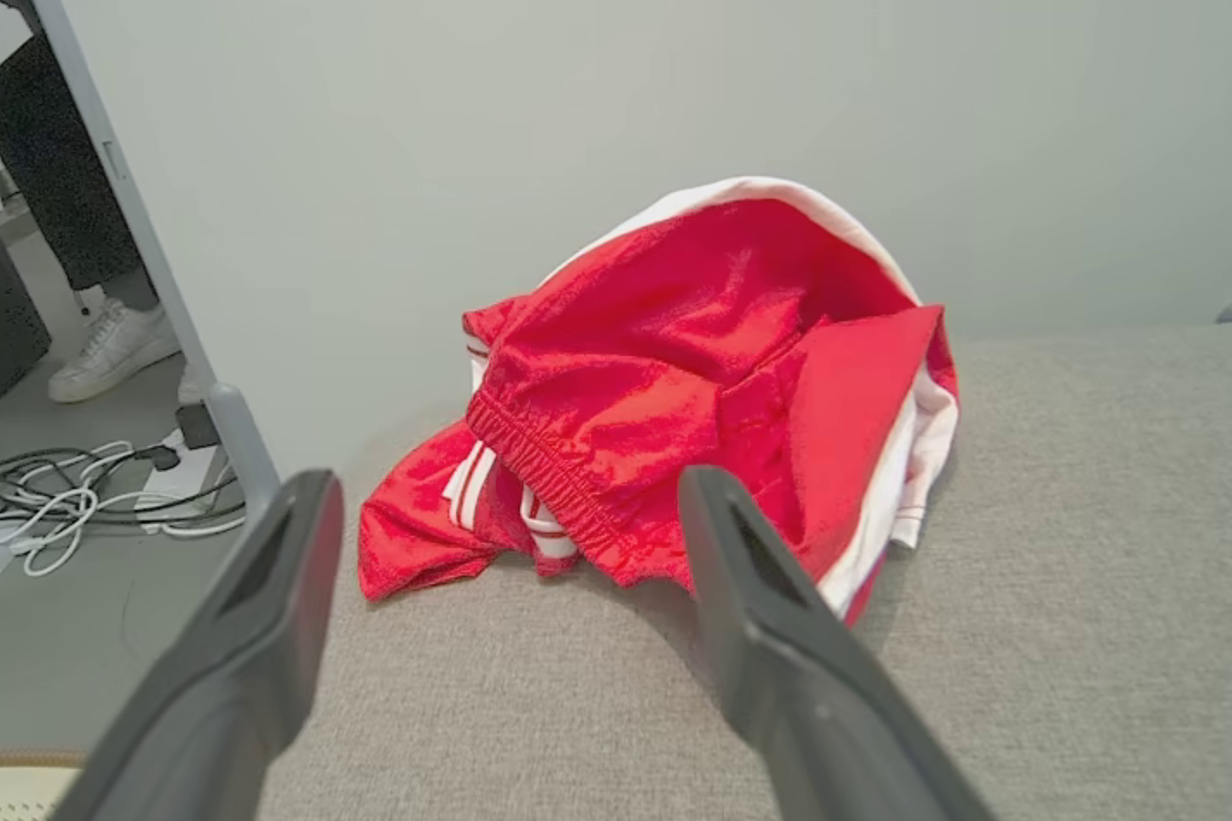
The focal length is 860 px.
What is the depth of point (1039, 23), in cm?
59.0
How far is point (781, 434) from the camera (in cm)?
31.3
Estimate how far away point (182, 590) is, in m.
1.02
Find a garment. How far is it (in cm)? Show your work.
Position in the image: (686, 398)
Opposite edges: (654, 580), (671, 195)
Size in the image = sqrt((671 - 654)^2 + (580 - 195)^2) = 385 px
Real size: about 14.6 cm
Depth = focal length * real size / size in the image = 860 * 14.6 / 385 = 32.6 cm
